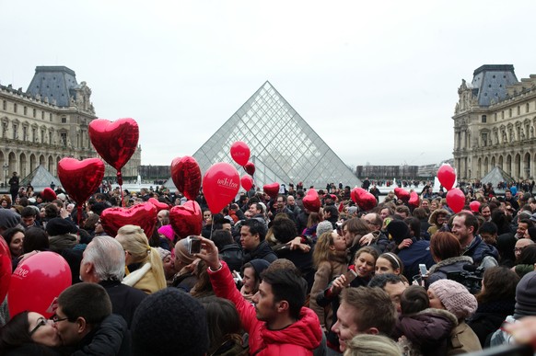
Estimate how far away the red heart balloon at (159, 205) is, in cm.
732.0
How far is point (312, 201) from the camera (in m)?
7.336
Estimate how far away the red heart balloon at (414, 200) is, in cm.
1000.8
